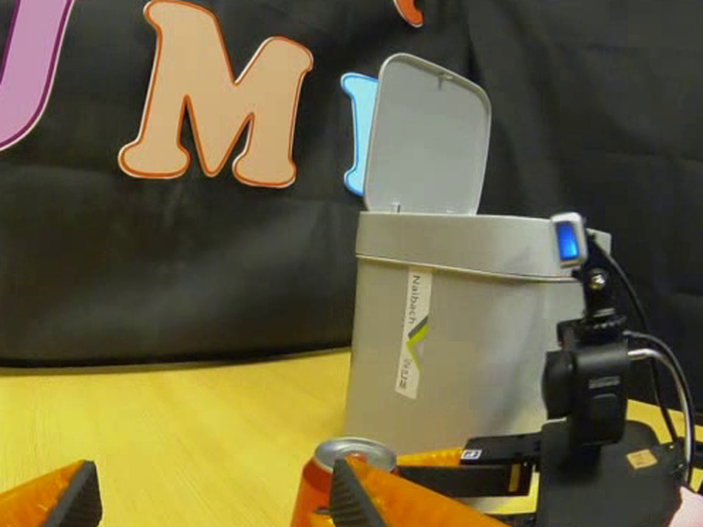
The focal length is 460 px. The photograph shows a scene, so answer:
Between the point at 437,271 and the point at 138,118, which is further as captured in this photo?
the point at 138,118

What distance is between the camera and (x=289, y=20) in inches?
25.69

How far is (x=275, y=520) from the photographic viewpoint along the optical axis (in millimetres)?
303

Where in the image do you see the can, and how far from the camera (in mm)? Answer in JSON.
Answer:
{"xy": [311, 524], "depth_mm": 226}

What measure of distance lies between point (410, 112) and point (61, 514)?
443mm

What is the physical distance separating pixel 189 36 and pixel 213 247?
0.346 metres

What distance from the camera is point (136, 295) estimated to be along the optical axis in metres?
0.557

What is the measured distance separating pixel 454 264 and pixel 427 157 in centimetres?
18.0

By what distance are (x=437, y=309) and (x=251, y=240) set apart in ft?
1.291

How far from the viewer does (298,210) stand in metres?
0.709

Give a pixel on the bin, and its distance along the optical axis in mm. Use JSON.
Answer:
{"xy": [447, 333], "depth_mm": 330}

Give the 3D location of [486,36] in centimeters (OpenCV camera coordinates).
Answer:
(38.5, -62.5, 97.4)

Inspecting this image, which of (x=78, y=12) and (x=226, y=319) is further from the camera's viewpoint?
(x=226, y=319)

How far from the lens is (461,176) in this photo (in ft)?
1.604

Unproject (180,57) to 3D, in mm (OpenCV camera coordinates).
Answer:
(-207, -322, 522)

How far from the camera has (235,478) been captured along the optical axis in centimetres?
35.7

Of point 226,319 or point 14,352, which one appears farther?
point 226,319

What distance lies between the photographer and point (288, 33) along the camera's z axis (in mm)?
653

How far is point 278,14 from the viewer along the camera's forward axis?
63.7 centimetres
